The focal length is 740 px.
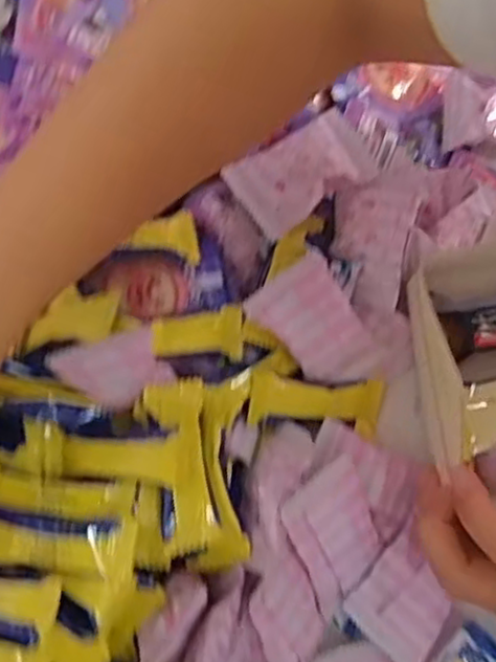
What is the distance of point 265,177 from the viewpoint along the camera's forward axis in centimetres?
35.3

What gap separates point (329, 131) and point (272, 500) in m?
0.177

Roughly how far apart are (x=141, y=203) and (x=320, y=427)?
0.466ft

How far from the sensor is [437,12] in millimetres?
232

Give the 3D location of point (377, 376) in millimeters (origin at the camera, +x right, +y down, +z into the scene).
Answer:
(63, 22, 360)

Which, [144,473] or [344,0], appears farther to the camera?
[144,473]

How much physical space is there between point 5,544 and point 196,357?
112 millimetres

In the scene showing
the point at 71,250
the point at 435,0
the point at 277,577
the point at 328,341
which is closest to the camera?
the point at 435,0

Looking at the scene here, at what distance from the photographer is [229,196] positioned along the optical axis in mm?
358

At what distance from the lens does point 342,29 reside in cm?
25.3

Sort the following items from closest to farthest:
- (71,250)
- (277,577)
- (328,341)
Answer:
(71,250), (277,577), (328,341)

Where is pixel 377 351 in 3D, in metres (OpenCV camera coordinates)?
(0.062, 0.010, 0.354)

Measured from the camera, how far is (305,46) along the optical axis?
0.256m

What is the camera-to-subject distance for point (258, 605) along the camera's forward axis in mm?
309

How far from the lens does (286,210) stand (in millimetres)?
348

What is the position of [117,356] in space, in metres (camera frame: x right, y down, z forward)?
(-0.054, 0.011, 0.316)

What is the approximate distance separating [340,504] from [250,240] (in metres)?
0.130

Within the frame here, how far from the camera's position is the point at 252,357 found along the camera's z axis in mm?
355

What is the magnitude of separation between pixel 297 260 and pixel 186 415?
3.51 inches

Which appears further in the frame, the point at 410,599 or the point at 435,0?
the point at 410,599

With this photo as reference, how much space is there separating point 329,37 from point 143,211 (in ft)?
0.293

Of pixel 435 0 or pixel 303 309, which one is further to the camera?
pixel 303 309

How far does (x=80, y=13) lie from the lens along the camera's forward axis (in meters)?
0.337
